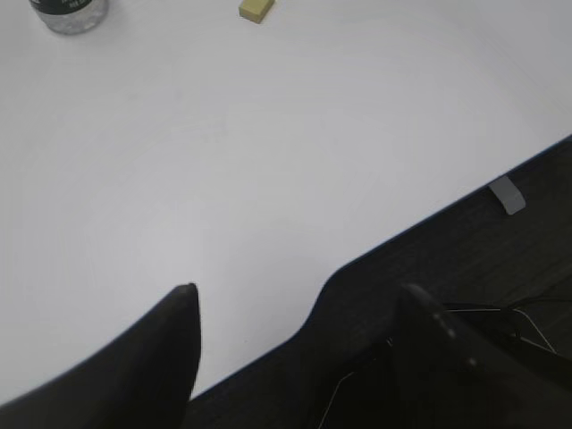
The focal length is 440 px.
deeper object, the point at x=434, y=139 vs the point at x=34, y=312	the point at x=434, y=139
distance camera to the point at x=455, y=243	105.0 centimeters
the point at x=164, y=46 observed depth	39.5 centimeters
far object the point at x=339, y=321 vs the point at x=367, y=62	the point at x=339, y=321
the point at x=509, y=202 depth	106.5 centimeters
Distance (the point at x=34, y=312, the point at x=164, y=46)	24.0 centimeters
